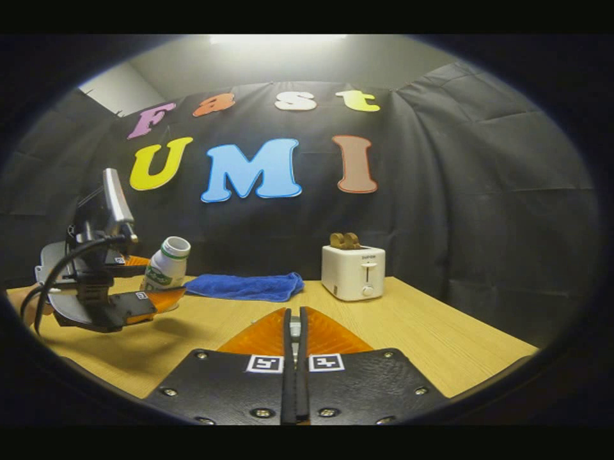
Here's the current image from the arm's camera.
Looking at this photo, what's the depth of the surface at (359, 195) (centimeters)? ~67.3 centimeters
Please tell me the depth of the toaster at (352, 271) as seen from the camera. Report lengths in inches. ~17.7 inches
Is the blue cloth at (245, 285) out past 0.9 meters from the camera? No
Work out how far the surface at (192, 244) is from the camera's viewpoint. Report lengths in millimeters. ~627 millimeters
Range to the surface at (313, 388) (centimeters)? ~4.8 centimeters
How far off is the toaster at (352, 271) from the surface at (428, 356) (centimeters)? ~27.9 centimeters
